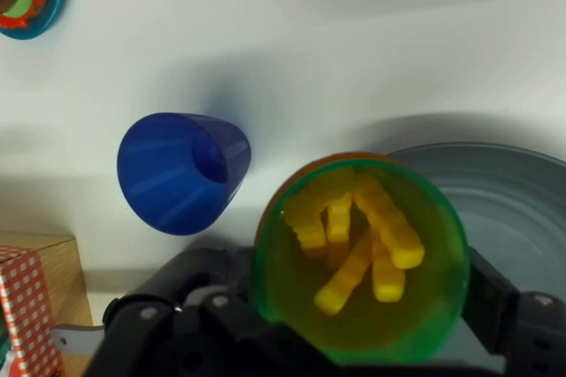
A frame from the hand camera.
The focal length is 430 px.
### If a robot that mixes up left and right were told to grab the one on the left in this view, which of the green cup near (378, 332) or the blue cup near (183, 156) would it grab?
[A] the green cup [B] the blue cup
A

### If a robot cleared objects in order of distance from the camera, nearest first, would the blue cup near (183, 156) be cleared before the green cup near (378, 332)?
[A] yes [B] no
B

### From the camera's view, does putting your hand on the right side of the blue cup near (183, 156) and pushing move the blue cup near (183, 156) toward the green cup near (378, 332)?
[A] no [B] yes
A

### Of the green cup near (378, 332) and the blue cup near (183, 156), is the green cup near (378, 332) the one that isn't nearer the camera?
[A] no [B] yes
A

